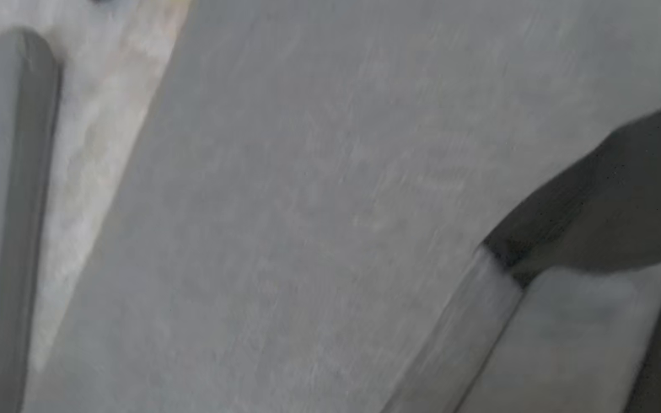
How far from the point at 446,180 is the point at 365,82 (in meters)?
0.067

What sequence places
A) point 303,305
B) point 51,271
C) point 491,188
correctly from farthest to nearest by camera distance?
point 51,271, point 303,305, point 491,188

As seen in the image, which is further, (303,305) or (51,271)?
(51,271)

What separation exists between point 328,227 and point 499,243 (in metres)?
0.080

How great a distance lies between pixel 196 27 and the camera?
1.237ft

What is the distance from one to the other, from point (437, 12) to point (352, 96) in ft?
0.152

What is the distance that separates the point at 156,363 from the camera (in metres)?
0.273

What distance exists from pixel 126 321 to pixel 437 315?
0.609ft

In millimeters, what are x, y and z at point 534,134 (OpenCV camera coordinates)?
(70, -22, 196)

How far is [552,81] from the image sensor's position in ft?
0.656

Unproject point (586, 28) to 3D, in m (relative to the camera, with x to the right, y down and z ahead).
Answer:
(0.088, -0.055, 0.200)

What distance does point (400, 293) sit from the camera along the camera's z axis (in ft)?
0.664

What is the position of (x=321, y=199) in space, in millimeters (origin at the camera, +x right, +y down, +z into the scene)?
(-3, -1, 244)

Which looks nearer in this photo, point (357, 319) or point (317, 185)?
point (357, 319)

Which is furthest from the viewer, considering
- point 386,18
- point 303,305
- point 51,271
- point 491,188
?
point 51,271

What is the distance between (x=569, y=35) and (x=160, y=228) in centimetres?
21.6

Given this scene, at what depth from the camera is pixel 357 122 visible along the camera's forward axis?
24.9 centimetres

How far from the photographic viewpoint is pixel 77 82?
1.565ft

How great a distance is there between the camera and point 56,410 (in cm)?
31.8

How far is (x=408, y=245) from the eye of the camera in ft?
0.683

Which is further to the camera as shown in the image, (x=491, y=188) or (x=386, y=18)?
(x=386, y=18)

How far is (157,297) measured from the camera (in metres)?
0.292

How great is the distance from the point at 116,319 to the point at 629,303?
0.255m
